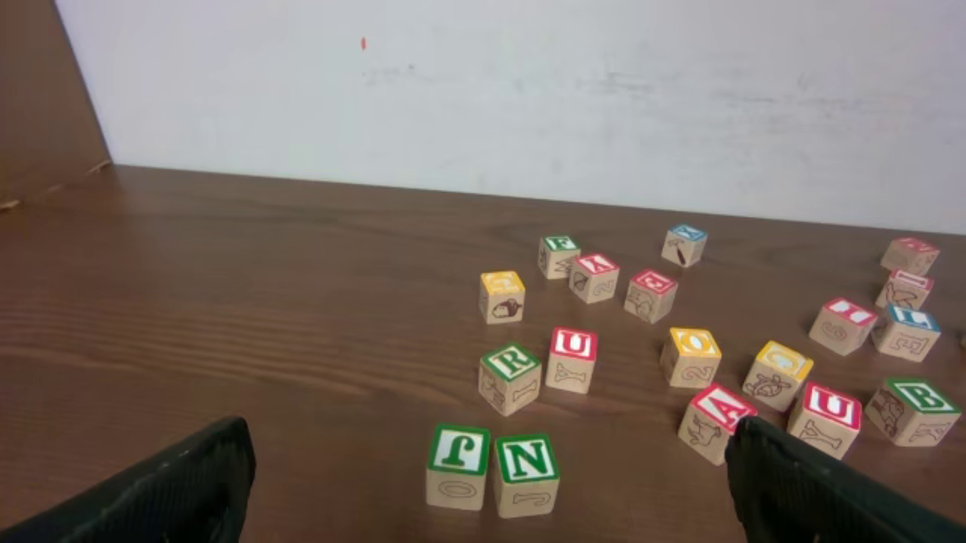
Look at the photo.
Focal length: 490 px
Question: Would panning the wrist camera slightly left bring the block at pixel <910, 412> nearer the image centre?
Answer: No.

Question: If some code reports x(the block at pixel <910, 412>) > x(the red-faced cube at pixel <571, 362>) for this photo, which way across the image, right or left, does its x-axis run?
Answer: Right.

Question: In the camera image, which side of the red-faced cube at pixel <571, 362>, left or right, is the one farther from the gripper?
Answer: Right.

